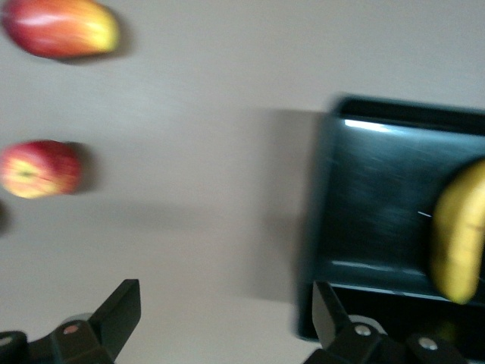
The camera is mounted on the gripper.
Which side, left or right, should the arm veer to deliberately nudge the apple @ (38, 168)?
left
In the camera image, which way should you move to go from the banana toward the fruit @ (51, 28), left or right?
left
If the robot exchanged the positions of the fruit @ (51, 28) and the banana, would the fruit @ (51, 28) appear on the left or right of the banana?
right
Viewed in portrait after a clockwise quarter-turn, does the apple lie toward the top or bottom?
top
